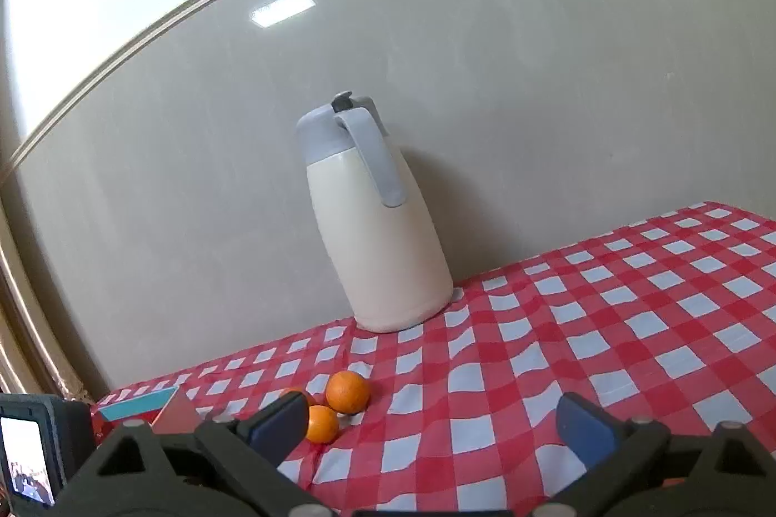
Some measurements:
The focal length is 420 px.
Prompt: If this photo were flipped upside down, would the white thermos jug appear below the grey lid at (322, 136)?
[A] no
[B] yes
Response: A

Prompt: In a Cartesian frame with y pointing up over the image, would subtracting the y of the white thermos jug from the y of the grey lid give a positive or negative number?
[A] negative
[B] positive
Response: B

